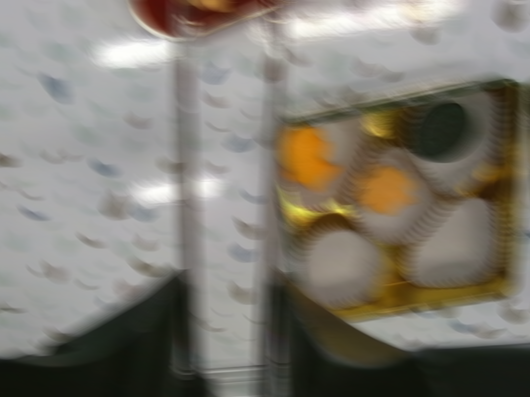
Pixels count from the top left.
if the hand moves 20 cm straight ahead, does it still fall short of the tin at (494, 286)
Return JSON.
{"value": false}

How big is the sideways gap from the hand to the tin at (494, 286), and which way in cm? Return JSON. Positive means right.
{"right_cm": 21}

